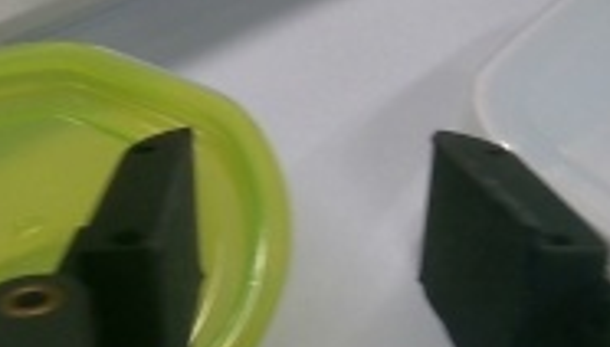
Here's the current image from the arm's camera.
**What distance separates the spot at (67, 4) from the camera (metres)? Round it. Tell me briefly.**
Roughly 0.26 m.

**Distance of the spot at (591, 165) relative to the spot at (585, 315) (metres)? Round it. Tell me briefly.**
About 0.10 m apart.

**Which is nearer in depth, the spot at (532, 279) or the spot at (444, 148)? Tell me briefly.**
Looks like the spot at (532, 279).

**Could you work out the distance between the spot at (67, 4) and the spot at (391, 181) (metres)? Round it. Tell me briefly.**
Around 0.14 m.

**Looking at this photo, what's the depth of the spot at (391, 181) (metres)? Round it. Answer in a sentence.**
The depth is 0.24 m.

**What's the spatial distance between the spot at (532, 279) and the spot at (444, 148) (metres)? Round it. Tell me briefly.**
Roughly 0.03 m in a straight line.

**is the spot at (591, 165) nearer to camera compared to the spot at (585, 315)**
nope

